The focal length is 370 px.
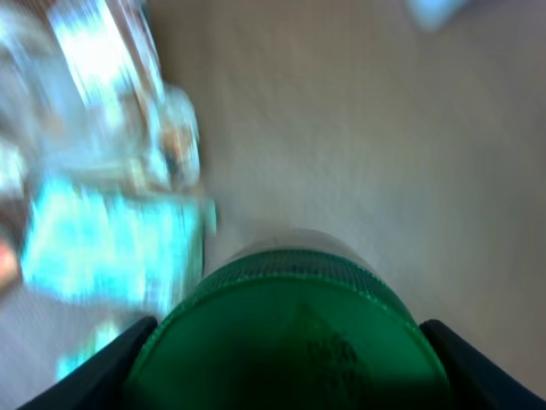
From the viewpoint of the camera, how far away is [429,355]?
65 millimetres

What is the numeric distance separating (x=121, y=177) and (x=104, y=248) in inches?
2.11

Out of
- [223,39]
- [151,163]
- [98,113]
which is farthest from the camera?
[223,39]

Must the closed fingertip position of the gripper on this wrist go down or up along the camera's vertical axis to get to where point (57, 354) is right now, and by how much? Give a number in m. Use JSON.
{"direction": "down", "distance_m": 0.074}

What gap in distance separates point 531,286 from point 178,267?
270 mm

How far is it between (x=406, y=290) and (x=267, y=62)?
0.209 metres

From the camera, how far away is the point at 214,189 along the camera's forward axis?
28.5 cm

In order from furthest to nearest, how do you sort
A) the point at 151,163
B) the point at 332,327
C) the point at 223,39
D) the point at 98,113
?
the point at 223,39 > the point at 151,163 > the point at 98,113 > the point at 332,327

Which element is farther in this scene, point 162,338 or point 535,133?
point 535,133

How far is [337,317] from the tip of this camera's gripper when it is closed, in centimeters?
3.4

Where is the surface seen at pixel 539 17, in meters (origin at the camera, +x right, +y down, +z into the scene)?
(0.227, -0.160, 0.295)

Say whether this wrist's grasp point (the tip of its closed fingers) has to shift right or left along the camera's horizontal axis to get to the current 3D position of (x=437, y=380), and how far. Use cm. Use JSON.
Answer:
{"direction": "right", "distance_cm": 2.3}

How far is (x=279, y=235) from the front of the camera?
28.2 centimetres

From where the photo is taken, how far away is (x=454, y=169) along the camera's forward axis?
0.933 feet

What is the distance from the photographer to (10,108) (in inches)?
10.03

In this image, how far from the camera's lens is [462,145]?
0.286 metres

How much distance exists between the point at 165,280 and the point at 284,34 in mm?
208

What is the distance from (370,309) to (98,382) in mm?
48

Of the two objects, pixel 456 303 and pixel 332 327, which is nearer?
pixel 332 327

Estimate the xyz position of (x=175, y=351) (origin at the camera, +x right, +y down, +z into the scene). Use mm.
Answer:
(-17, 26, 68)

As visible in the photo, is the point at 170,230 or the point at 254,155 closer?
the point at 170,230

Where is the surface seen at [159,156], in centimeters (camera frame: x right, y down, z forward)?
(-8.0, -3.4, 26.9)

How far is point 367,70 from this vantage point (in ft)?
0.957

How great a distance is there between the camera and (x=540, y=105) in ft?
0.946

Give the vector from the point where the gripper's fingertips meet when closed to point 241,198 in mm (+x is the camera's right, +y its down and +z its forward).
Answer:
(-30, -39, 190)

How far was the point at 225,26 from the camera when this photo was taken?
0.969ft

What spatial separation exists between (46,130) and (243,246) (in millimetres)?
155
